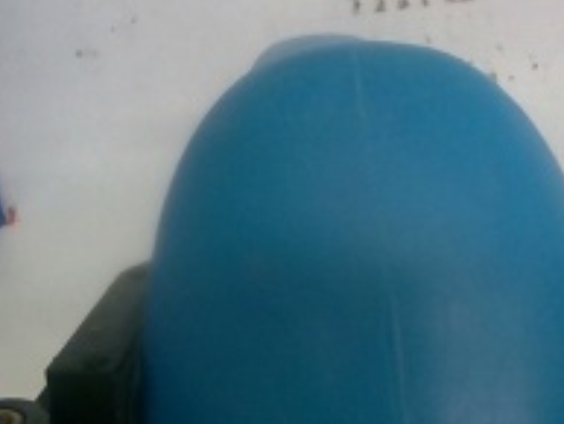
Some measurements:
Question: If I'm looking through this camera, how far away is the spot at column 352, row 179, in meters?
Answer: It's roughly 0.075m from the lens.

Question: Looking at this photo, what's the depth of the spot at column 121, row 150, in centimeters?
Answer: I'd say 33.1cm.

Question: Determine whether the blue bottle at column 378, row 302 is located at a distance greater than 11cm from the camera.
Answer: nope

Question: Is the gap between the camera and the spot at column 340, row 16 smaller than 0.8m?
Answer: yep

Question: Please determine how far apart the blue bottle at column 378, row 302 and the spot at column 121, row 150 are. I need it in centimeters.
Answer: ~28.2cm

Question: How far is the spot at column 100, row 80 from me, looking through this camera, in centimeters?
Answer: It's about 32.1cm away.

